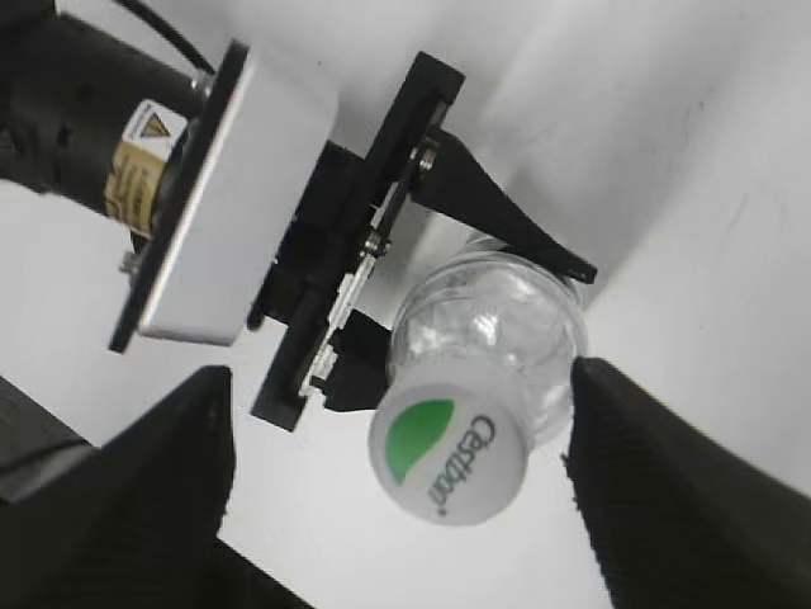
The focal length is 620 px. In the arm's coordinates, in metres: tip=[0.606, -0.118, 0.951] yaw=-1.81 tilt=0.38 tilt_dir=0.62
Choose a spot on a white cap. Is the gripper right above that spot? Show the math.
White cap: at (446, 452)
Spot straight below the gripper: (402, 411)
Error right in the image ≈ 0.010 m
Error up in the image ≈ -0.006 m
Image right, in the arm's axes = (cos(yaw), sin(yaw)) = (cos(-1.81), sin(-1.81)) = (-0.237, -0.972)
Image up, in the arm's axes = (-sin(yaw), cos(yaw)) = (0.972, -0.237)
Move = error right × image right + error up × image up = 0.010 × (-0.237, -0.972) + (-0.006) × (0.972, -0.237) = (-0.008, -0.008) m
Target = tip + move = (0.606, -0.118) + (-0.008, -0.008) = (0.598, -0.126) m
Distance to move = √((-0.008)² + (-0.008)²) = 0.011 m
Lined up (within 0.02 m)? 0.011 < 0.02, so yes
